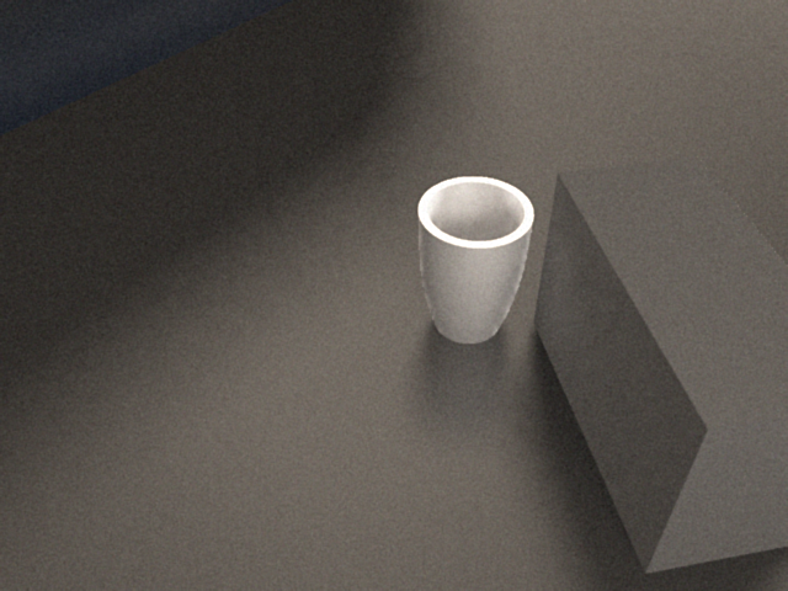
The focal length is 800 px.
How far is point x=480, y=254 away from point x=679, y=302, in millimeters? 81
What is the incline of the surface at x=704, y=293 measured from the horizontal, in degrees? 0
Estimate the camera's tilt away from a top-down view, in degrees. 46
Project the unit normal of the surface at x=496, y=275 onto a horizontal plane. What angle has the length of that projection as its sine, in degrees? 88
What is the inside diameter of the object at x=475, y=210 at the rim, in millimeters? 40
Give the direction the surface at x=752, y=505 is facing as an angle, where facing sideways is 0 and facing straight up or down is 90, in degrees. 0
